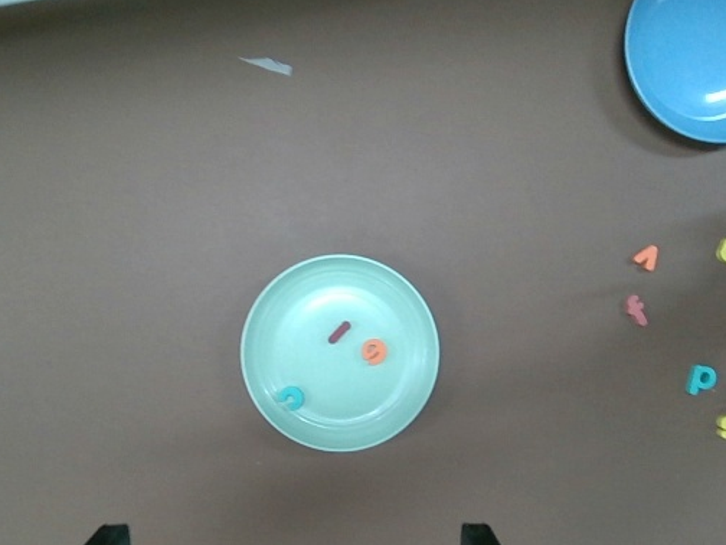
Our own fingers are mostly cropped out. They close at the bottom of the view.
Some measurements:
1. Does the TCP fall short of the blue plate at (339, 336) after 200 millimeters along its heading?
Yes
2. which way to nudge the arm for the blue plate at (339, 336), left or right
Right
